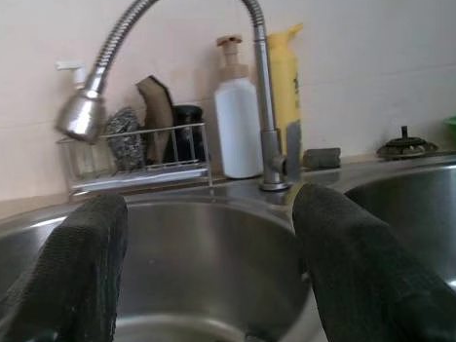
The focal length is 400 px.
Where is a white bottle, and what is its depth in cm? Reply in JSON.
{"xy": [235, 95], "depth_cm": 51.4}
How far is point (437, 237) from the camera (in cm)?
47.9
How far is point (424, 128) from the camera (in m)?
0.58
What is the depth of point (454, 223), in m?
0.48
